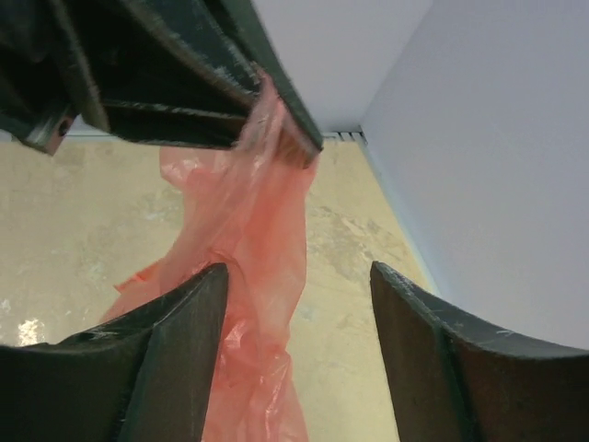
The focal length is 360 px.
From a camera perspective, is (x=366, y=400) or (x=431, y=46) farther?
(x=431, y=46)

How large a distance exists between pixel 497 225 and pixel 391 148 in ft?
0.934

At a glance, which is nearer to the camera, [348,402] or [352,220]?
[348,402]

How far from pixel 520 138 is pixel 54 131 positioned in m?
0.581

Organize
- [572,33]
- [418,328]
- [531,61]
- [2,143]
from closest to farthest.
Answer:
[418,328], [572,33], [531,61], [2,143]

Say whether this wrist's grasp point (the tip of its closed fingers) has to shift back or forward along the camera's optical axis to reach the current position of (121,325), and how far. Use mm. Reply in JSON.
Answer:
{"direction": "back", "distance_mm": 67}

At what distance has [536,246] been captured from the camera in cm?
51.7

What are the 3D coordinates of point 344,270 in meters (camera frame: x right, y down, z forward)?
(0.073, 0.074, 0.616)

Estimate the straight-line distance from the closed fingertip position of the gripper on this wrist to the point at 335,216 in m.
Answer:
0.528

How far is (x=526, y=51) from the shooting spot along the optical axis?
1.660ft

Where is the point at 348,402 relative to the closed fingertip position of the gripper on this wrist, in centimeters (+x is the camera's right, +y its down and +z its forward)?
(6.6, 22.6, 34.9)

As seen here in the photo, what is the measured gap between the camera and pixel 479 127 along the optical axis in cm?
58.4

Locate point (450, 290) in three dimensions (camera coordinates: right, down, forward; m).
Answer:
(0.271, 0.117, 0.658)

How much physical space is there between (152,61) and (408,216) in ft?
2.202

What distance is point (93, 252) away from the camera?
0.496m

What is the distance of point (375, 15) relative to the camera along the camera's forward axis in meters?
0.627

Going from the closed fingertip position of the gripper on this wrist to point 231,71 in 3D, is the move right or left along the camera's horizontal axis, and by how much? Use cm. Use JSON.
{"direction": "left", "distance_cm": 2.0}

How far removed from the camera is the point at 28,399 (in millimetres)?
46

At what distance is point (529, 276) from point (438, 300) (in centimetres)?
52.5

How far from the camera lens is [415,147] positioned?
710mm

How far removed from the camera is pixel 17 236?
47.5 centimetres

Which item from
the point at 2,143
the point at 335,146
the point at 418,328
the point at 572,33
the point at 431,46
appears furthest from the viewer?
the point at 335,146

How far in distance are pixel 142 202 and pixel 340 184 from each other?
36.5 cm

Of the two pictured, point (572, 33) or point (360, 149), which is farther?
point (360, 149)

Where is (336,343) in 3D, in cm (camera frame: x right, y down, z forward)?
(5.2, 17.4, 54.1)

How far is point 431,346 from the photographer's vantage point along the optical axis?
0.267ft

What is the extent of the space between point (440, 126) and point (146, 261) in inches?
21.40
